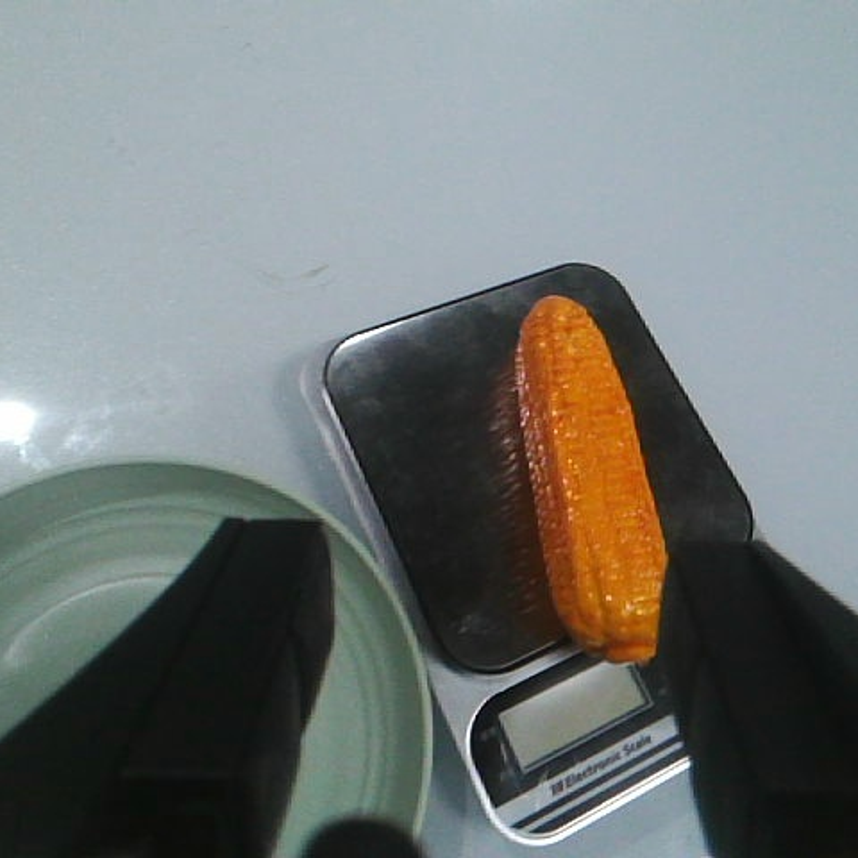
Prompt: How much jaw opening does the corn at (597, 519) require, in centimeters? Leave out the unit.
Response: 4.0

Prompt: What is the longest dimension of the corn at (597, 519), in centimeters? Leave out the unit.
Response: 13.4

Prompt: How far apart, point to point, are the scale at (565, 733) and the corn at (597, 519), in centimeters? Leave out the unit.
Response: 8.2

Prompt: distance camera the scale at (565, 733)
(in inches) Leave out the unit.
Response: 12.3

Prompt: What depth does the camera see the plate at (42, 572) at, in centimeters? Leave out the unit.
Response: 31.5

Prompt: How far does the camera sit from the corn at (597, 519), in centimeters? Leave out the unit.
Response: 29.1

